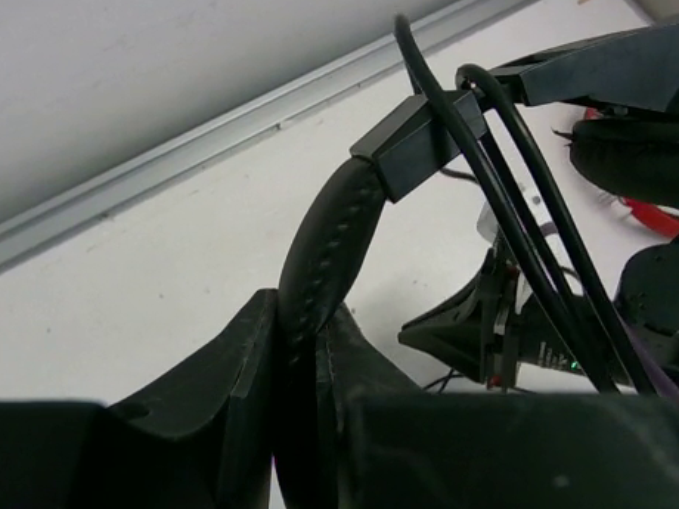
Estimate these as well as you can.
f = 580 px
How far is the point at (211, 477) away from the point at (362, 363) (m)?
Around 0.037 meters.
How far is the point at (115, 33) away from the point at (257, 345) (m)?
Around 0.453 meters.
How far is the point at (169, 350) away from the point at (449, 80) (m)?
Around 0.431 meters.
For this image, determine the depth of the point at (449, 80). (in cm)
Looks like 66.8 centimeters.
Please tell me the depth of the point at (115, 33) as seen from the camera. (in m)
Close to 0.470 meters.
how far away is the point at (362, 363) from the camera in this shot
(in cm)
It's 9.6 centimeters away.
